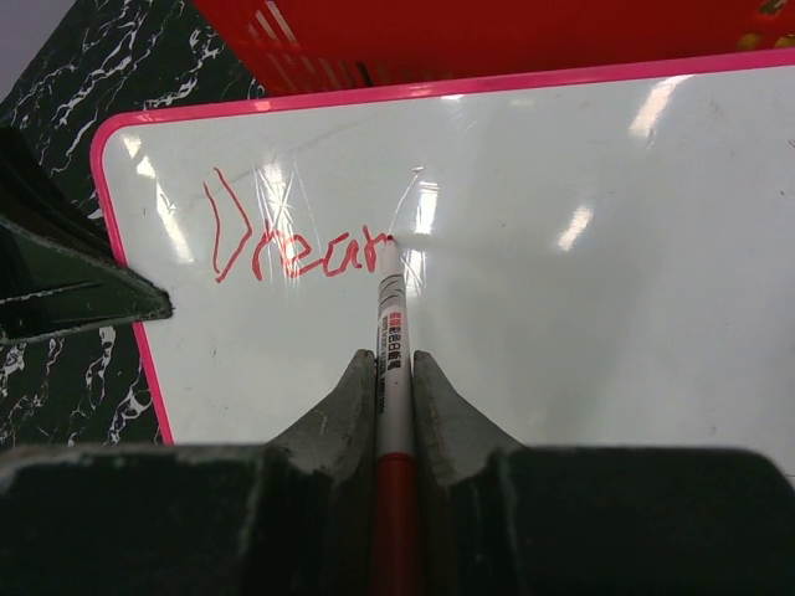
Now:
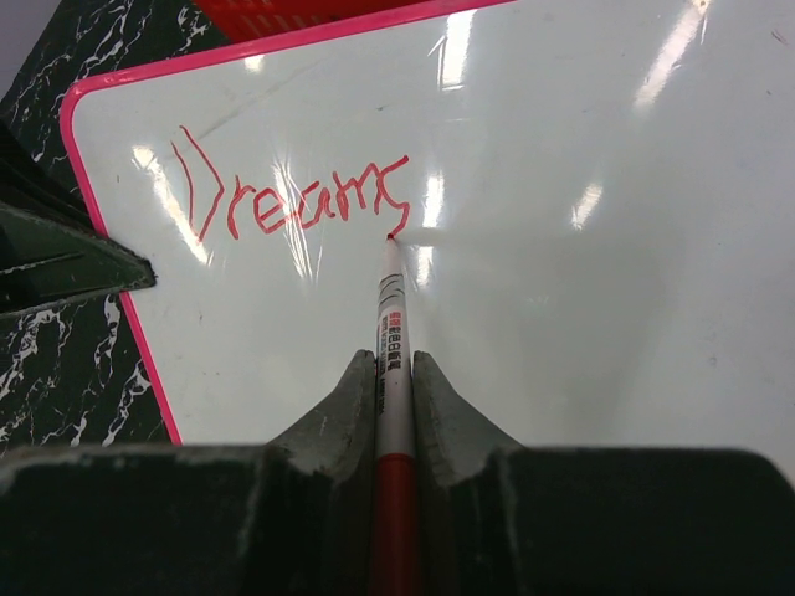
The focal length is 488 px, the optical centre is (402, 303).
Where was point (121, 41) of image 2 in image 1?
[129, 57]
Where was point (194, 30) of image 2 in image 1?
[206, 53]
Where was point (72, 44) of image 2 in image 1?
[78, 55]
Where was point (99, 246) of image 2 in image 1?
[119, 276]
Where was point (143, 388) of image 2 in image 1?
[137, 412]
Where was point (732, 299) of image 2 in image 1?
[732, 369]
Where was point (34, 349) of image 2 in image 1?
[20, 365]
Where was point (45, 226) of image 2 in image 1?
[66, 255]
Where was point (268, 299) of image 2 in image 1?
[287, 340]
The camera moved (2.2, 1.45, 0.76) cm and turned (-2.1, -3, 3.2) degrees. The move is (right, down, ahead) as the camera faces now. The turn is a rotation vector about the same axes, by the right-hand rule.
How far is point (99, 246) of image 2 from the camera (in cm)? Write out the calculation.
Same point in image 1: (119, 276)
Lens distortion: small
Corrected for the turn = (119, 276) rotated by (2.1, 3, -3.2) degrees = (150, 274)
Shift in x = 150 - 99 = 51 px
Pixels from centre = 150 - 402 = -252 px
Depth = (focal length * move right - pixels from centre * move ahead) / shift = (488 * 2.2 - (-252) * 0.76) / 51 = (1073.6 - (-191.52)) / 51 = 1265.12 / 51 = 24.8 cm
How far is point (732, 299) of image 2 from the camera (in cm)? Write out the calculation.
Same point in image 1: (732, 369)
Lens distortion: small
Corrected for the turn = (732, 369) rotated by (2.1, 3, -3.2) degrees = (772, 333)
Shift in x = 772 - 732 = 40 px
Pixels from centre = 772 - 402 = 370 px
Depth = (focal length * move right - pixels from centre * move ahead) / shift = (488 * 2.2 - 370 * 0.76) / 40 = (1073.6 - 281.2) / 40 = 792.4 / 40 = 19.8 cm
